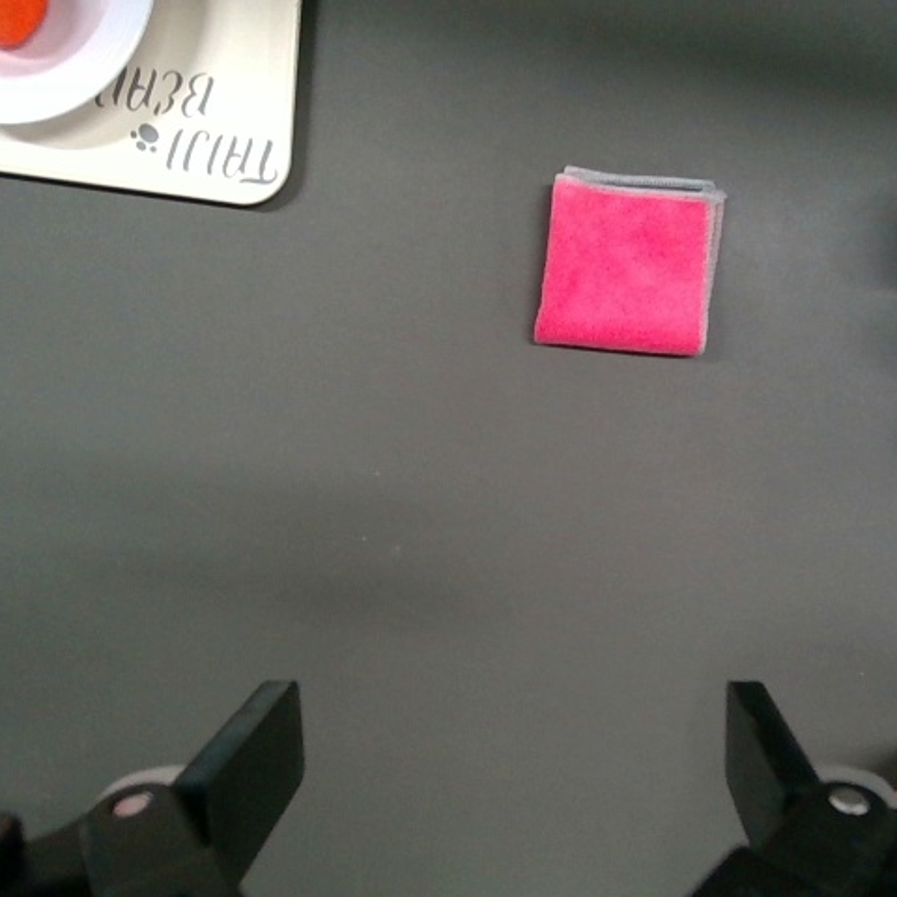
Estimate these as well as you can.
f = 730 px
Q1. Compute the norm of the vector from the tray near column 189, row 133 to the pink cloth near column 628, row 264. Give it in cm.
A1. 32.4

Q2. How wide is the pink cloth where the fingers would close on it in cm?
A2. 11.9

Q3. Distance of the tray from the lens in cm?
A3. 50.7

